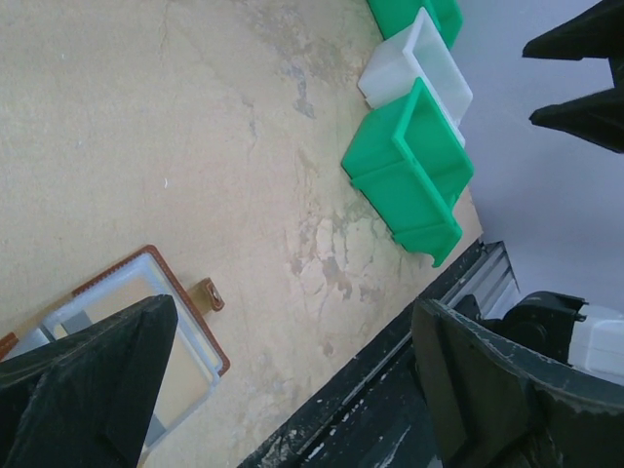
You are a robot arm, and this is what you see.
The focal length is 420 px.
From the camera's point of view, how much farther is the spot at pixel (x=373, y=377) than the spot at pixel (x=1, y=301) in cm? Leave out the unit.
20.6
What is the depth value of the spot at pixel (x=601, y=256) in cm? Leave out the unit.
66.3
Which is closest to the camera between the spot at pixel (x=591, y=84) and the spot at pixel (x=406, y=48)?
spot at pixel (x=406, y=48)
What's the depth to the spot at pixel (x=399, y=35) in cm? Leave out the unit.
52.4
